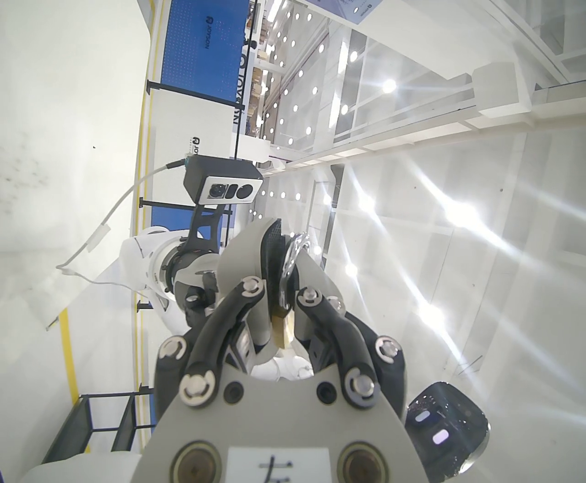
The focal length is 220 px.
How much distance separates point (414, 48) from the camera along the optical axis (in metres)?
2.970

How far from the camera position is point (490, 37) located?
2.359 meters

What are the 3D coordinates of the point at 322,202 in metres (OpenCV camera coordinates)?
(1.064, -1.069, 6.056)

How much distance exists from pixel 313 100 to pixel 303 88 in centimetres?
64.6

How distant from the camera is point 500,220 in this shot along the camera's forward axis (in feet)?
9.487

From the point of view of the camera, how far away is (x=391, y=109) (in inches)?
177.77

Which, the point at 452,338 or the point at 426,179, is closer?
the point at 452,338

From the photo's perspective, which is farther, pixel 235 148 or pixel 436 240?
pixel 436 240

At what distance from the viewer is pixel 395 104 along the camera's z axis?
4437mm

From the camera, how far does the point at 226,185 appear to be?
0.191 metres

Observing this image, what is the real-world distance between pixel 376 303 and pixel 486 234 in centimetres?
236.3

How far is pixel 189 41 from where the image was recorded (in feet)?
8.173

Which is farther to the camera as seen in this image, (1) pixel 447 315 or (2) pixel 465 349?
(1) pixel 447 315

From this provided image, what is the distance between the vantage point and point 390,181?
14.747 ft

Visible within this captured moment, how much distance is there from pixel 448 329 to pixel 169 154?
483.8 cm

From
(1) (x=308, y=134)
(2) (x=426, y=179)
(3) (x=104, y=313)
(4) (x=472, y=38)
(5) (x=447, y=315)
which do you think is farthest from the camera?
(1) (x=308, y=134)

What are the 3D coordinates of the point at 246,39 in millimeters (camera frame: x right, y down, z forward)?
(-480, -2582, 2654)

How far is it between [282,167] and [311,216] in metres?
1.829

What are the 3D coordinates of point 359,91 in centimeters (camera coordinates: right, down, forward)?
(176.3, -352.2, 500.3)

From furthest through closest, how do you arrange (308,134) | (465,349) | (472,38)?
1. (308,134)
2. (465,349)
3. (472,38)

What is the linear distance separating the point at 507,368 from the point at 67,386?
4.638 metres

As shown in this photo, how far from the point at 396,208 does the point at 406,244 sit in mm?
749

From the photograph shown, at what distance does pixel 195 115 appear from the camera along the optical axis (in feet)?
8.975
